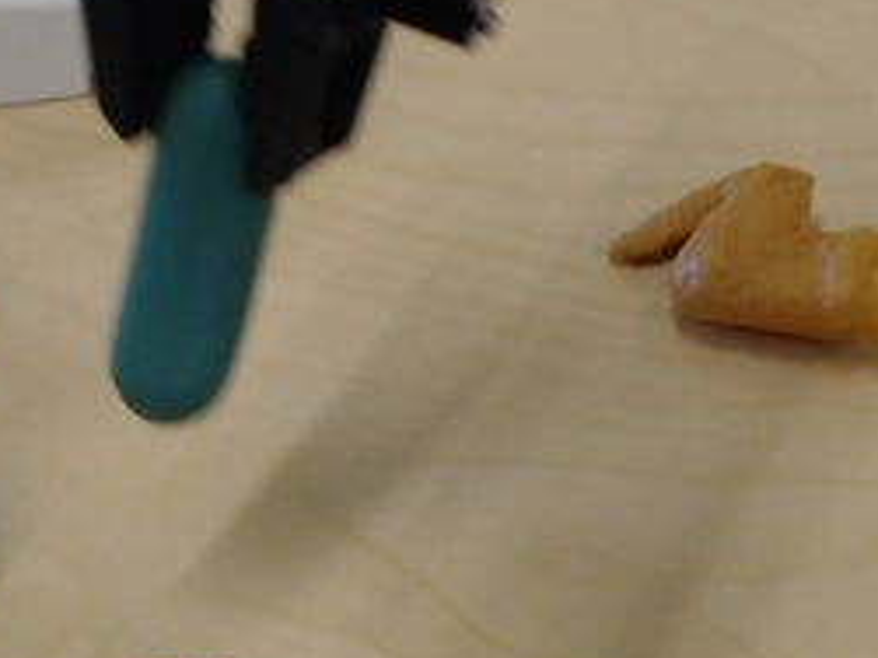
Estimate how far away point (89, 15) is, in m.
0.387
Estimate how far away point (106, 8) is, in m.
0.384
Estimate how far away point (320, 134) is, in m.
0.398
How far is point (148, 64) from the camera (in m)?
0.397
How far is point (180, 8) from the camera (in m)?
0.399
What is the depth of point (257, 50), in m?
0.370
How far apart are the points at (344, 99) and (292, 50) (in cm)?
3.1
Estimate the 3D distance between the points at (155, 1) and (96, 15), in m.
0.012
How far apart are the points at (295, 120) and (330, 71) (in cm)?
2.0
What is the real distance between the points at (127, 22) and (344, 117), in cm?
4.4
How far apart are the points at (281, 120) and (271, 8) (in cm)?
2.1
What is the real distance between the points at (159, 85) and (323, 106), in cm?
3.3
